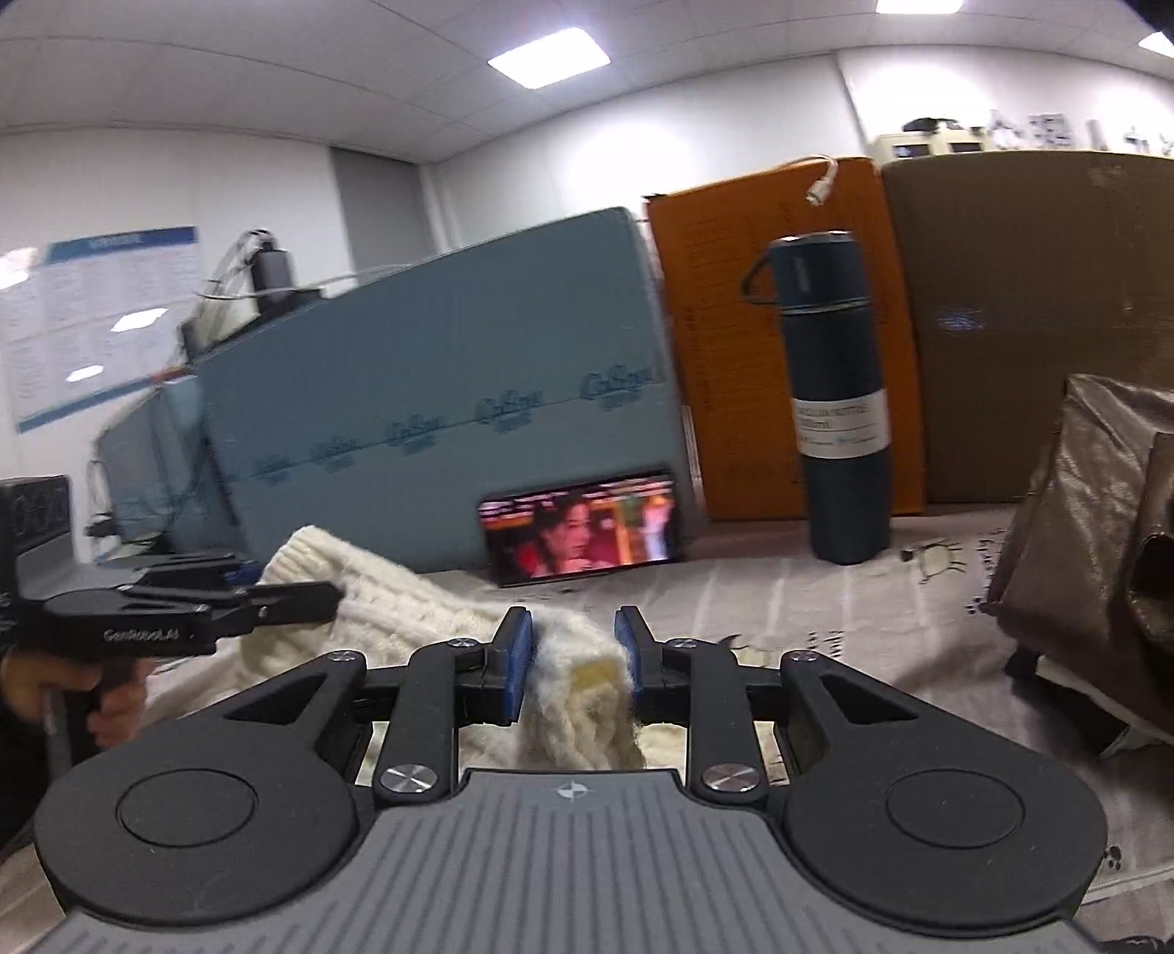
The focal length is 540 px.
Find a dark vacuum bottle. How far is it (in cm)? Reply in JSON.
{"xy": [825, 303], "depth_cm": 29.7}
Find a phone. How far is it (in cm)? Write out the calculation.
Position in the image: (605, 525)
Edges: (486, 544), (678, 514)
Size in the image = √((678 − 486)² + (544 − 514)²) = 194 px
Physical size ≈ 15.9 cm
Distance from the camera = focal length × physical size / size in the image = 540 × 15.9 / 194 = 44.3 cm
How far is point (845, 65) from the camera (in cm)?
250.0
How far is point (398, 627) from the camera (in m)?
0.20
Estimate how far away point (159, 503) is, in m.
0.61
